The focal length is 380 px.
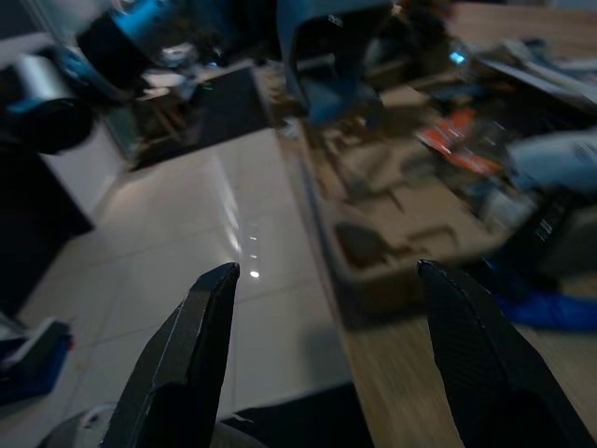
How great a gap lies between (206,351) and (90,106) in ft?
1.064

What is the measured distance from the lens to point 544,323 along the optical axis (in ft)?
0.715

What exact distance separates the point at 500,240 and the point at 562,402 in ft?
0.597

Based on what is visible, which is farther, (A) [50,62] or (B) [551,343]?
(A) [50,62]

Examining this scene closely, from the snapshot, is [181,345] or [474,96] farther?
[474,96]

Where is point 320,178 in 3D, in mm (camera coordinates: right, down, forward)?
(24, -42, 391)

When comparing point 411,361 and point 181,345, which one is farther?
point 411,361

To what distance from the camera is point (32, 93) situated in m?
0.293

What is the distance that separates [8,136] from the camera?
0.303m

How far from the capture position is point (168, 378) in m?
0.065

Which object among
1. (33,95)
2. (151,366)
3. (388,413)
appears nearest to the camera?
(151,366)

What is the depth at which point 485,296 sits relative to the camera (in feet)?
0.269

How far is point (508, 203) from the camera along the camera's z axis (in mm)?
260

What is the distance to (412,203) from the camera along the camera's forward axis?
1.124ft

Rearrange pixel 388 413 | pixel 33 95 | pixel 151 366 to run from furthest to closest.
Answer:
pixel 33 95 → pixel 388 413 → pixel 151 366

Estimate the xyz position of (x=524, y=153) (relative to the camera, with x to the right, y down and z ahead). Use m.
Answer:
(0.158, -0.045, 0.256)

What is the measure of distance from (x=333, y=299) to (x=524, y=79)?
250 millimetres

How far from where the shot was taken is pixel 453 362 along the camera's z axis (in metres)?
0.084

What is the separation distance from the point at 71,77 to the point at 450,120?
358 millimetres

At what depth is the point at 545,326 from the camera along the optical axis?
21.8cm

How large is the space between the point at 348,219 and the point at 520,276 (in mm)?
122

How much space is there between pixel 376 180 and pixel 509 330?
309 mm

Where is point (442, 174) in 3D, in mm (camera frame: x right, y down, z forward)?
(139, -43, 355)
